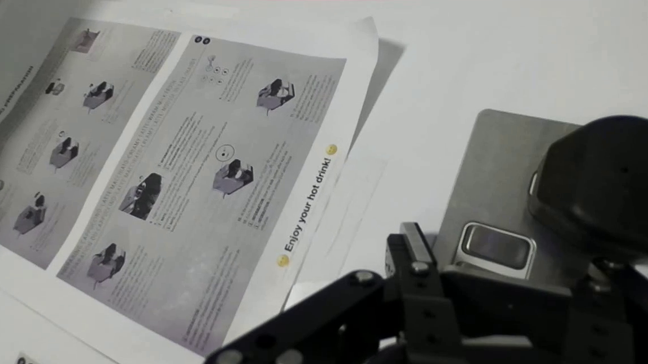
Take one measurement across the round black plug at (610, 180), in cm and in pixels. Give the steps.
Real size ≈ 5.3 cm
Edges: (593, 254), (627, 115)
Size in the image = √((627 − 593)² + (254 − 115)²) = 143 px
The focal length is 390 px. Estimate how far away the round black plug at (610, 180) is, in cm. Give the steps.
Depth = focal length × real size ÷ size in the image = 390 × 5.3 ÷ 143 = 14.5 cm
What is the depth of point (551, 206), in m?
0.148
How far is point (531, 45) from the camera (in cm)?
19.6
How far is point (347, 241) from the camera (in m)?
0.186
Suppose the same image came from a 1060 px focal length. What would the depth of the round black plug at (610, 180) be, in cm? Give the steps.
Depth = focal length × real size ÷ size in the image = 1060 × 5.3 ÷ 143 = 39.3 cm
